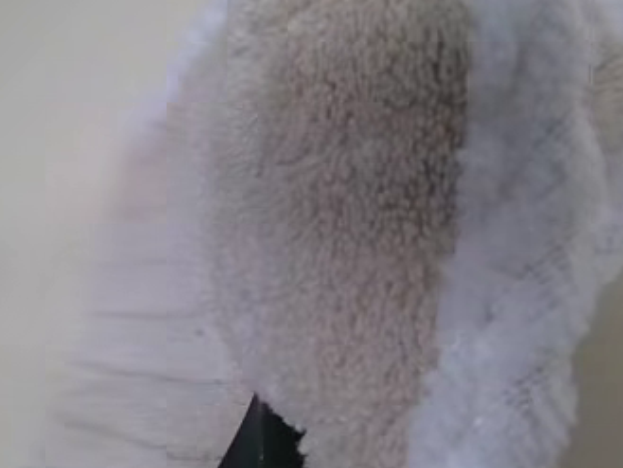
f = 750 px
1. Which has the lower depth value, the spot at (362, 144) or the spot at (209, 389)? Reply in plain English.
The spot at (362, 144).
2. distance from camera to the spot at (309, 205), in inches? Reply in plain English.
Roughly 3 inches.
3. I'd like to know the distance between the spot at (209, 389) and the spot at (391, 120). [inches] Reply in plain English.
The distance is about 3 inches.
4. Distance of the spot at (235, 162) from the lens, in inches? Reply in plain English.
Looks like 3 inches.
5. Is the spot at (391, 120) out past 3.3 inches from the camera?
nope
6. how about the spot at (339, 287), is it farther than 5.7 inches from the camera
nope
